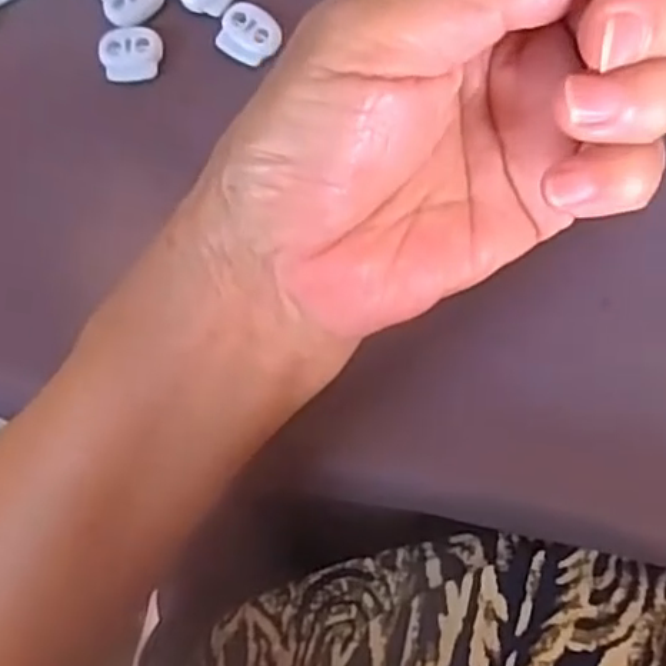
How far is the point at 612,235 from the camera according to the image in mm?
273

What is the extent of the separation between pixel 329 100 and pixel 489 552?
18.1cm

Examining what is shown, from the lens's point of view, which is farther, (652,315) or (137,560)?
(652,315)

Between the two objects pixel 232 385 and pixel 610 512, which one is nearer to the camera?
pixel 232 385

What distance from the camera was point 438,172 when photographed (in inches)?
8.04

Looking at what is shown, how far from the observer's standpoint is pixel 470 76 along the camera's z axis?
0.20 meters

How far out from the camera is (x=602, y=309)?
0.893 ft

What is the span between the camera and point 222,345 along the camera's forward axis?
0.21 metres

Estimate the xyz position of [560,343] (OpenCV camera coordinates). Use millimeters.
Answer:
(75, 4, 274)

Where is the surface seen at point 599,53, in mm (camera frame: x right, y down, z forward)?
(53, -55, 164)

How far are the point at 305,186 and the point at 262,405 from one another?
6.5cm

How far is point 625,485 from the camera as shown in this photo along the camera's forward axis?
0.882 feet

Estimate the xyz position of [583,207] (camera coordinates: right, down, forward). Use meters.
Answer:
(0.055, -0.027, 0.181)

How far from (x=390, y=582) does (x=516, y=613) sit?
4.8 centimetres

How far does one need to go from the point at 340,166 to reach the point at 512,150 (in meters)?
0.05

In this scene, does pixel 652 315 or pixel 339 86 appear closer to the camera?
pixel 339 86

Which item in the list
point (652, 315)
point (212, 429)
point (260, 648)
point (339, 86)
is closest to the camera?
point (339, 86)

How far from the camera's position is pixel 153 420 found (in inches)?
8.70

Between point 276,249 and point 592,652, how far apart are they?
161mm

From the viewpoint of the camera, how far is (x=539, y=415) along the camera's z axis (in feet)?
0.90

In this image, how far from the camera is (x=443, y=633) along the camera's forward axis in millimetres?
273

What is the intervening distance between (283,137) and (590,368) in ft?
0.46

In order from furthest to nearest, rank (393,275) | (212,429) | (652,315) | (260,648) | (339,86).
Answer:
(260,648)
(652,315)
(212,429)
(393,275)
(339,86)
